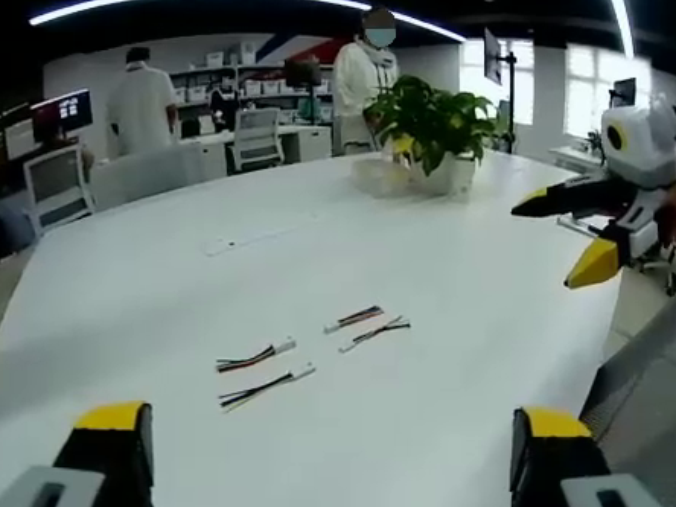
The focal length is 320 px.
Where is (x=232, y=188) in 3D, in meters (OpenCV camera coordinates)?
(-0.346, -0.214, 0.998)

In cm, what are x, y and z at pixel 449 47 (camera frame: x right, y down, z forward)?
(238.2, -441.7, 556.4)

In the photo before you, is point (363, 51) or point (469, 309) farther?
point (363, 51)

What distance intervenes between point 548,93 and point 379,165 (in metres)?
5.68

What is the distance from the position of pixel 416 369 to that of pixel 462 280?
7.87 inches

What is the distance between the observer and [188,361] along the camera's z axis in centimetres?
31.4

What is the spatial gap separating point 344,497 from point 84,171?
2.50m

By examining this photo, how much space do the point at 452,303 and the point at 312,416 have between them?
0.791ft

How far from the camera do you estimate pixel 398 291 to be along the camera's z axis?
0.44 metres

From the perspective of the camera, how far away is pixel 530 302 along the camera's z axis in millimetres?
398

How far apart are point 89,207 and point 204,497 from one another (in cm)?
226.0

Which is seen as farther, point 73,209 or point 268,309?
point 73,209

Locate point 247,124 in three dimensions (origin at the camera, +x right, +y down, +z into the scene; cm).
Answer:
(-91.0, -130.2, 296.3)

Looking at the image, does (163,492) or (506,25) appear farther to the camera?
(506,25)

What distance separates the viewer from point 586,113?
12.617ft

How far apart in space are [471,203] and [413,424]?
681 mm

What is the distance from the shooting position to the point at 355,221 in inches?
26.72

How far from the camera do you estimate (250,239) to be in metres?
0.60

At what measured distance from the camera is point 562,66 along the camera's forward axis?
392.7cm

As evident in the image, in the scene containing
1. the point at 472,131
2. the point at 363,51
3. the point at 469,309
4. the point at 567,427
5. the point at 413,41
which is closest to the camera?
the point at 567,427

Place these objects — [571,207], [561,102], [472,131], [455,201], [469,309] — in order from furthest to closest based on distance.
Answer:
[561,102], [455,201], [472,131], [469,309], [571,207]

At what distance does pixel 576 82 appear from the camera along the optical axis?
3831 millimetres

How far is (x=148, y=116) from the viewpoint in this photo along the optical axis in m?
2.04
